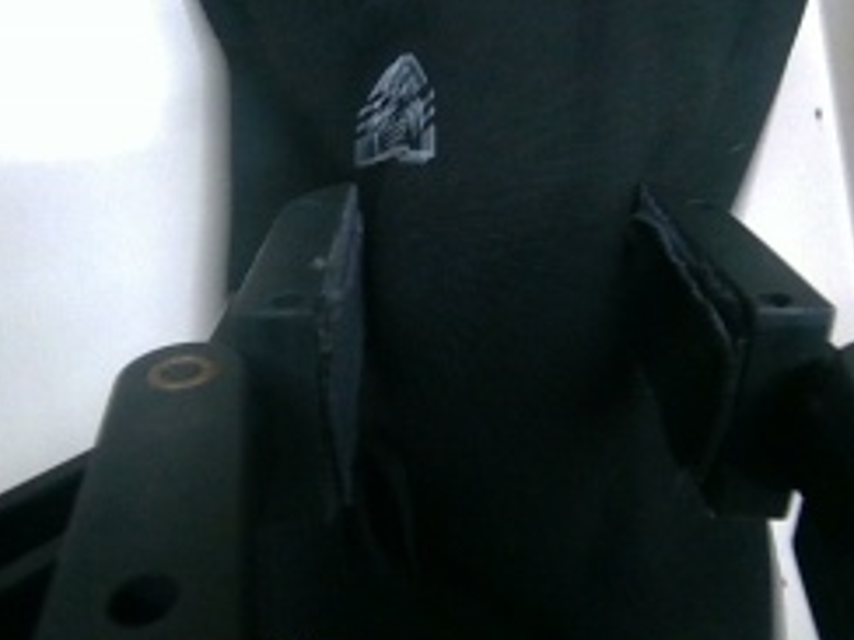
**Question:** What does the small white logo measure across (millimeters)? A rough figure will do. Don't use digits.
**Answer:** Twelve millimetres

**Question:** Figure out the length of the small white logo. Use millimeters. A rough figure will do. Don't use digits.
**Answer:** Sixteen millimetres

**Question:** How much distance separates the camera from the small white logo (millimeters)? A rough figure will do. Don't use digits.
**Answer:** One hundred twelve millimetres

